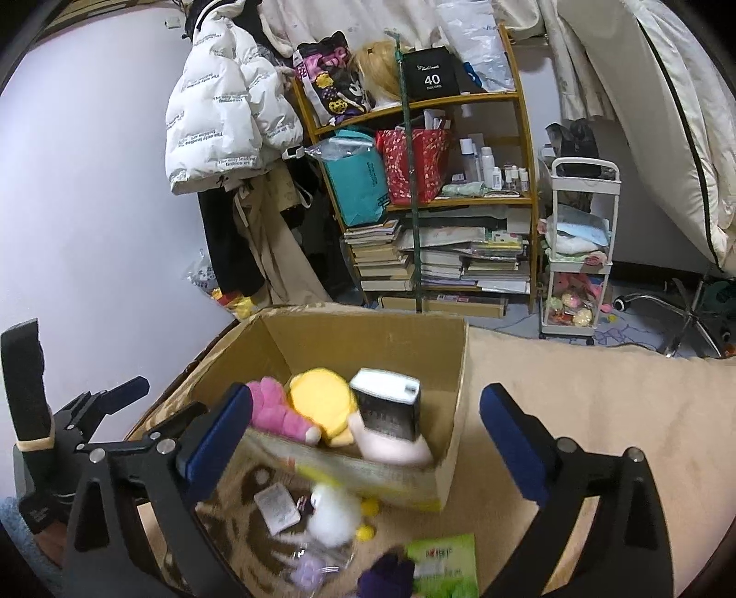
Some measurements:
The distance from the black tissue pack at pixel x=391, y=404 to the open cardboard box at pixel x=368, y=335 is 0.119 metres.
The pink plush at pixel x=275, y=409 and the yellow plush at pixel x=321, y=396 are 0.051 metres apart.
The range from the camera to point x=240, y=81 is 0.596 metres.
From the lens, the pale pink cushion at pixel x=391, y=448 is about 0.208 metres away.
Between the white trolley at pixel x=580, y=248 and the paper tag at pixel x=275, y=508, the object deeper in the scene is the white trolley.
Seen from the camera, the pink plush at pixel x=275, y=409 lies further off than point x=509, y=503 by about 0.080 metres.
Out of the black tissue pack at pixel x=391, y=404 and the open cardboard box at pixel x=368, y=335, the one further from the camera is the open cardboard box.
